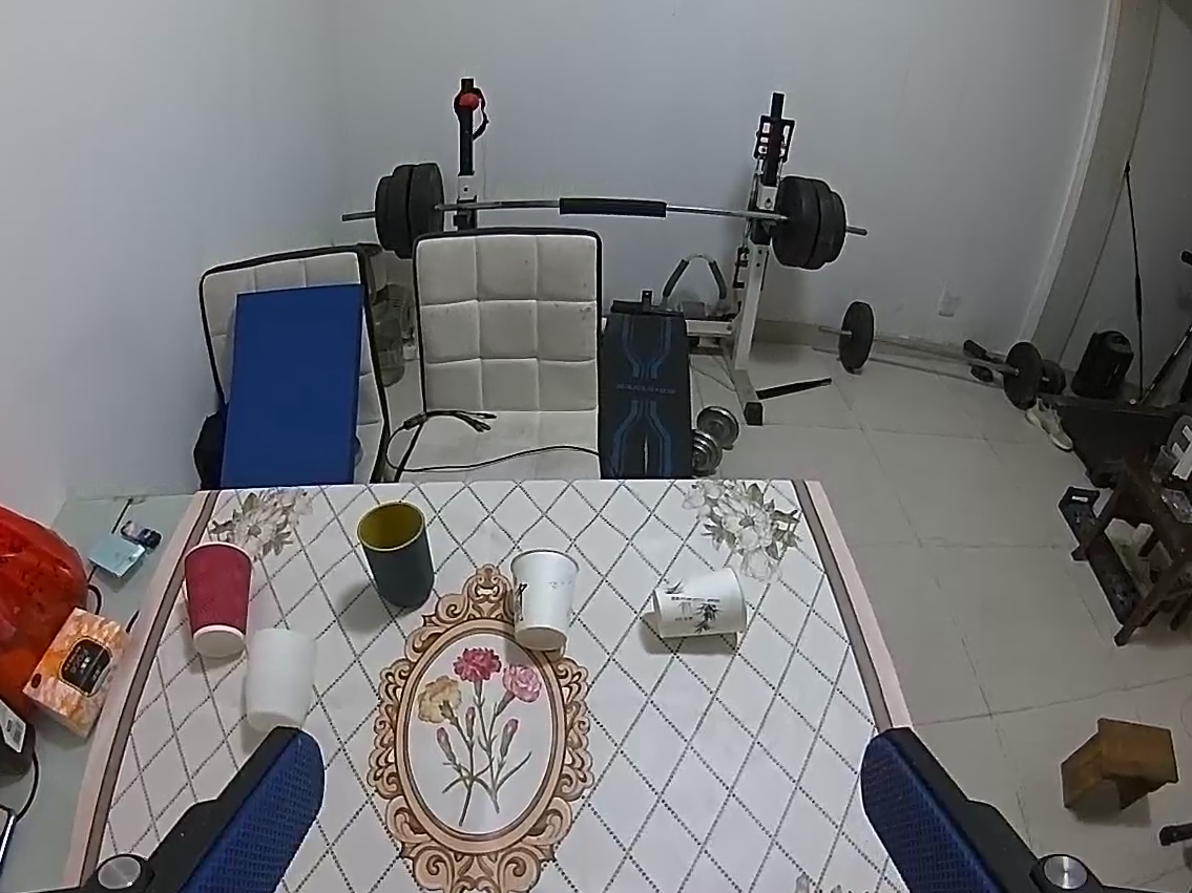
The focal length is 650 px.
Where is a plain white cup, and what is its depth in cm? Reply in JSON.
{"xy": [279, 677], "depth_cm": 59.1}
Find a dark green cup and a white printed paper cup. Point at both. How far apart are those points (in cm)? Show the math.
Dark green cup: at (395, 554), depth: about 64.1 cm
White printed paper cup: at (542, 598), depth: about 65.6 cm
Offset across the image: about 15.8 cm
Depth offset = 65.6 - 64.1 = 1.5 cm
Total distance = sqrt(offset across the image^2 + depth offset^2) = sqrt(15.8^2 + 1.5^2) = 15.9 cm
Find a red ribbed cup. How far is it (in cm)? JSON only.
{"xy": [216, 596], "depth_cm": 63.3}
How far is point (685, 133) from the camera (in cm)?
198.8
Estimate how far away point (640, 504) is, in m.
0.834
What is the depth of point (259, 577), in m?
0.734
